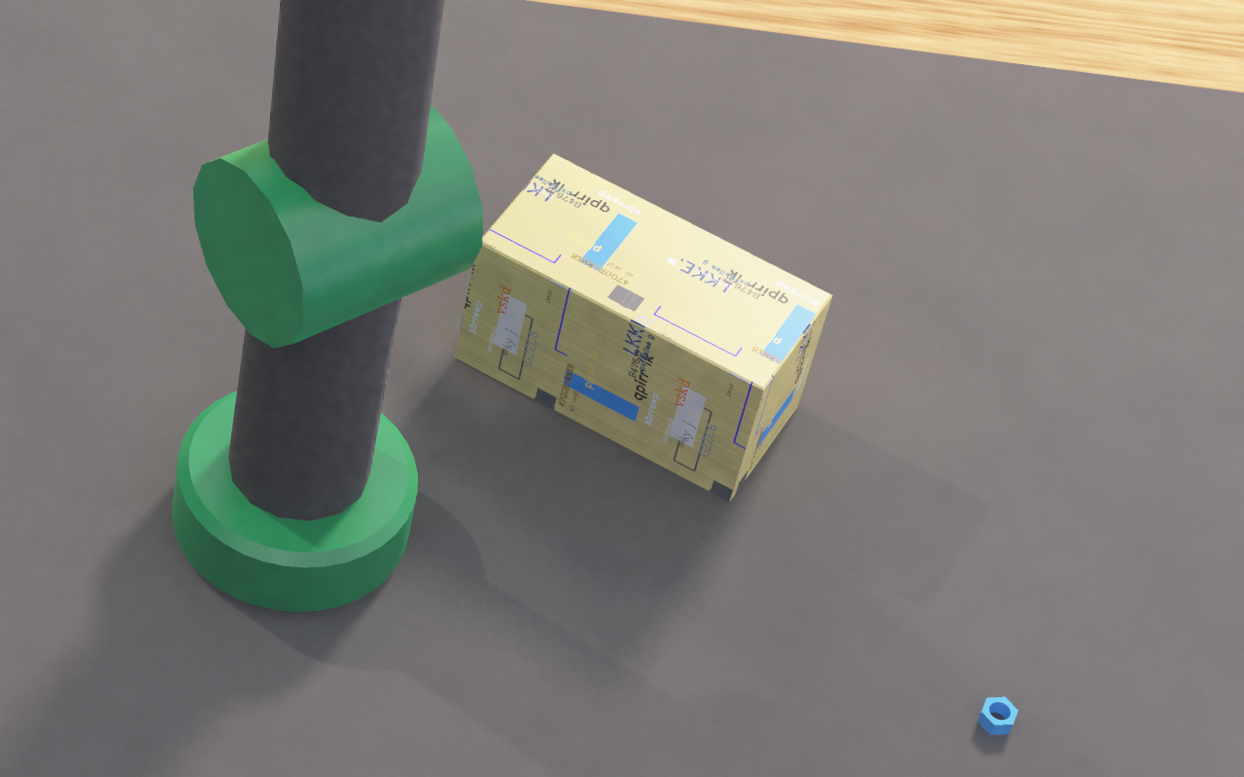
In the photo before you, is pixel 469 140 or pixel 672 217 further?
pixel 469 140

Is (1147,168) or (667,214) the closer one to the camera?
(667,214)

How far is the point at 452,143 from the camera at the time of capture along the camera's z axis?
120.6 cm

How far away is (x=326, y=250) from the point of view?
1.177 m

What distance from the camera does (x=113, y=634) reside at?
1.295 meters

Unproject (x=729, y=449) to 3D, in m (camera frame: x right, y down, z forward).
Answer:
(0.042, 0.024, 1.368)

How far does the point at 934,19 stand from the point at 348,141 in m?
1.716

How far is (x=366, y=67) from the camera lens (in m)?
1.133

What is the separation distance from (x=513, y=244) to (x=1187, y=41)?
159.4 cm

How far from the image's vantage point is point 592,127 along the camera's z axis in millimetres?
1516

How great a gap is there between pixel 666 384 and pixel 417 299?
128mm

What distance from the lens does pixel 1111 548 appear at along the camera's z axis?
1.407 m

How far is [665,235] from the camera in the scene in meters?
1.382

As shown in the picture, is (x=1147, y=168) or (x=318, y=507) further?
(x=1147, y=168)

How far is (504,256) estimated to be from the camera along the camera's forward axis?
1.361m

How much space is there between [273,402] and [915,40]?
1614 millimetres

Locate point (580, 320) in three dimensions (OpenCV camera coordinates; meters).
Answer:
(-0.016, -0.027, 1.363)
